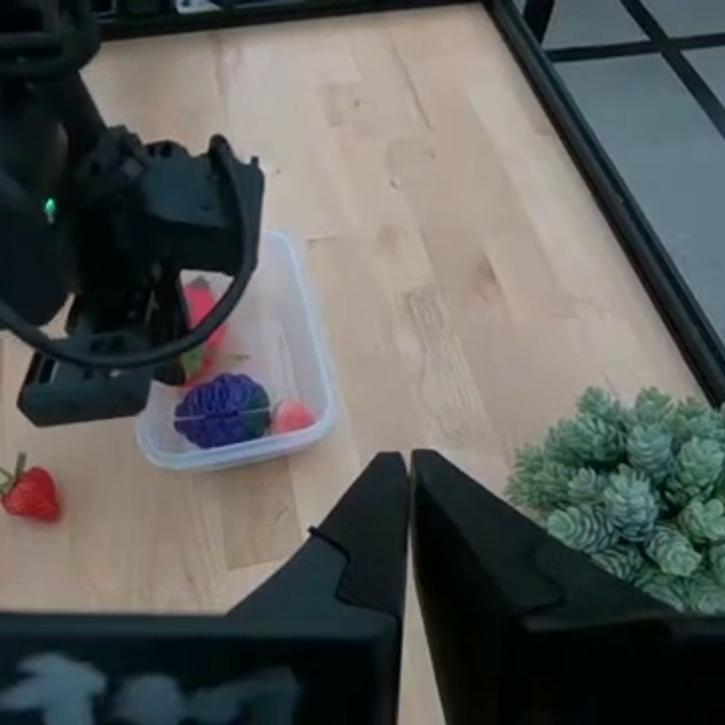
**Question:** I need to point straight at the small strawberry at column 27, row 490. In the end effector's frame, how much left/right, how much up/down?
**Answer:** 19.9 centimetres to the left, then 15.1 centimetres down

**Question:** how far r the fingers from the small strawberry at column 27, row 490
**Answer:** 34.8 centimetres

